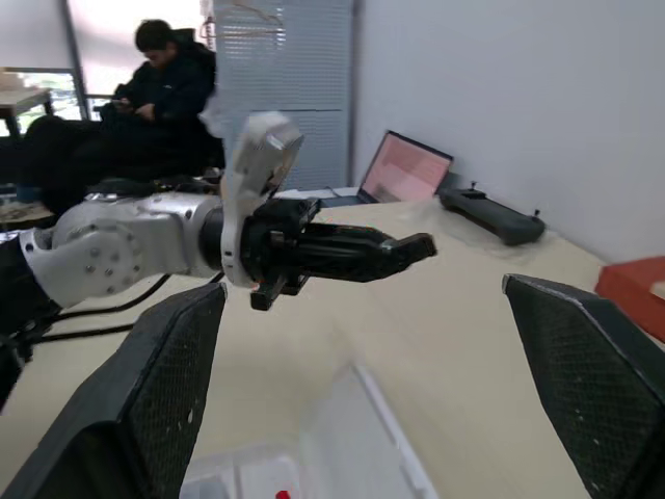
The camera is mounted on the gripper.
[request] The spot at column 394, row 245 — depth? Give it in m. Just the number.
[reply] 0.260
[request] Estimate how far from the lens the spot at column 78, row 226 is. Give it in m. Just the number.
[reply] 0.260
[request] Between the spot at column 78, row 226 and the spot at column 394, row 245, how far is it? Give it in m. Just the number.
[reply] 0.202
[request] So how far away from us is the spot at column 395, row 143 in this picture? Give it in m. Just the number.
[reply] 1.197
